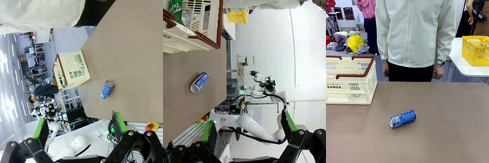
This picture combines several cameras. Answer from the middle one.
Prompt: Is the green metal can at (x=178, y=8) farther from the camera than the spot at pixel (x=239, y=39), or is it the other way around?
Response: the spot at pixel (x=239, y=39)

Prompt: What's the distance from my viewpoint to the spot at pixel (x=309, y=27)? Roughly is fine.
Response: ~391 centimeters

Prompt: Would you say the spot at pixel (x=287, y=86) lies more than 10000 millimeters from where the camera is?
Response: no

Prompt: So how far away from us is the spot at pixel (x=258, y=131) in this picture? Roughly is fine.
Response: ~93 centimeters

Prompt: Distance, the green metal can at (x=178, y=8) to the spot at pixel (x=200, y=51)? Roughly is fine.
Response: ~32 centimeters

